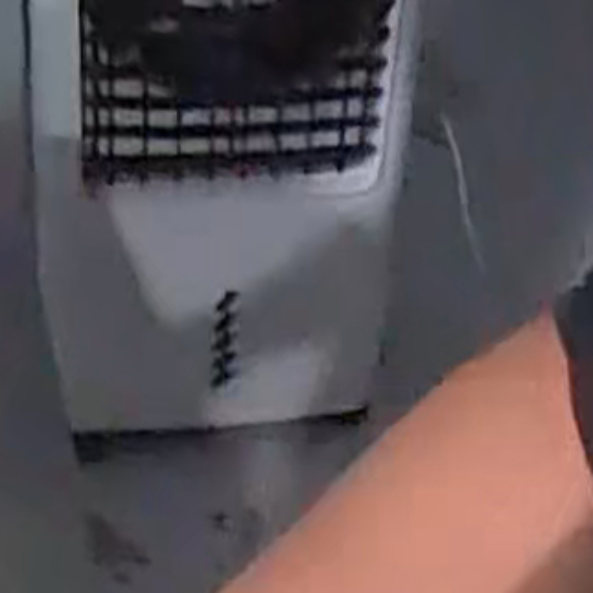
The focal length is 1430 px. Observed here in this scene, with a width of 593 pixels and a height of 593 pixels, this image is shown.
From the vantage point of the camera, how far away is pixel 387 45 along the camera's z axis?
1.617 m

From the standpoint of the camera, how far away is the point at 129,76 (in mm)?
1563

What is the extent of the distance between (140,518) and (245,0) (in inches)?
29.32

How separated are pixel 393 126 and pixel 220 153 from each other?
0.697 ft

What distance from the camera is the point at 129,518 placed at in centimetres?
193.3

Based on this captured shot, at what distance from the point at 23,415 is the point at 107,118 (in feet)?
1.499

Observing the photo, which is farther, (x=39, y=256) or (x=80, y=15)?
(x=39, y=256)

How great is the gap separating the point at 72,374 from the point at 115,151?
13.25 inches

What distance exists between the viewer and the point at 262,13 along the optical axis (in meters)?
1.567

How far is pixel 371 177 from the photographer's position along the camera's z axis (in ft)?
5.645

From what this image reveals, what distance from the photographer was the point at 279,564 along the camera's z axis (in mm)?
360

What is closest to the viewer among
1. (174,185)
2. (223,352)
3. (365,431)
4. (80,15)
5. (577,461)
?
(577,461)

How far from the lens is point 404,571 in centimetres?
35.4

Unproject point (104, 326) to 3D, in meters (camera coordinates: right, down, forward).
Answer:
(-0.239, 0.038, 1.774)

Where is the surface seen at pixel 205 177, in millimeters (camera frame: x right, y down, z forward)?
(-106, -138, 1654)

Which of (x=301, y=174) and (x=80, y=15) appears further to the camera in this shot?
(x=301, y=174)

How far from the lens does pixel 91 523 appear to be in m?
1.920

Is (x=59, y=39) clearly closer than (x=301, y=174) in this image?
Yes

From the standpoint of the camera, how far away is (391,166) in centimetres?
173.3

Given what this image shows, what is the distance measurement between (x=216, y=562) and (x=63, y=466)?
0.254 metres

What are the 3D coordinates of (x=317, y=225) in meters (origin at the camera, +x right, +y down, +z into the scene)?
(0.026, -0.087, 1.746)

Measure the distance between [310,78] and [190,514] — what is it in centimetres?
65.8

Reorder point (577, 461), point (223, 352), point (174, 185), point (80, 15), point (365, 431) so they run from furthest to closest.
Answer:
1. point (365, 431)
2. point (223, 352)
3. point (174, 185)
4. point (80, 15)
5. point (577, 461)
